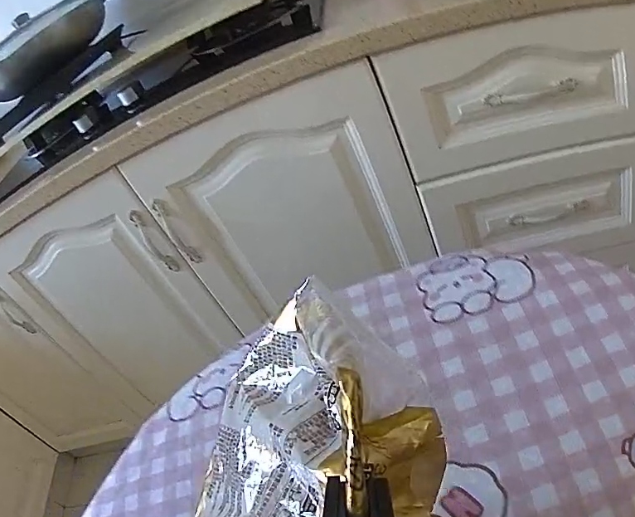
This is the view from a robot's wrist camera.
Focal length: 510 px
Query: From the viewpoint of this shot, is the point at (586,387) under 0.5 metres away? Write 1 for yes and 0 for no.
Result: 1
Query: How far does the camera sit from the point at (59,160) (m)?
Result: Approximately 0.804 metres.
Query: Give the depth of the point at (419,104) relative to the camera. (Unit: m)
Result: Approximately 0.678 metres.
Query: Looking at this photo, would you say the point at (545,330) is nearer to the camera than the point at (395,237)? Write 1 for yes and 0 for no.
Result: 1
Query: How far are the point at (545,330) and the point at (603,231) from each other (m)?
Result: Approximately 0.631 metres.
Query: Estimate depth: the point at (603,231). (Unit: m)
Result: Approximately 0.797 metres.
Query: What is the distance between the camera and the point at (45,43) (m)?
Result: Approximately 0.824 metres.
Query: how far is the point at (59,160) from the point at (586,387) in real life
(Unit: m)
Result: Approximately 0.853 metres.
